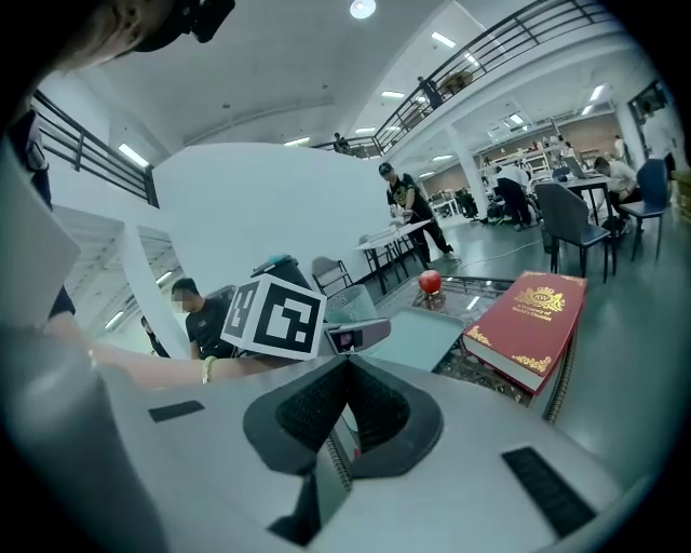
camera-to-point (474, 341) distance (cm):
24.2
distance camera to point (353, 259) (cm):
285.6
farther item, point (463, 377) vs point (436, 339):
point (436, 339)
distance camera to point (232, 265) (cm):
210.4
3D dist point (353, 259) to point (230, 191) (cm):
230.8
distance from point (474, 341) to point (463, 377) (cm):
7.1
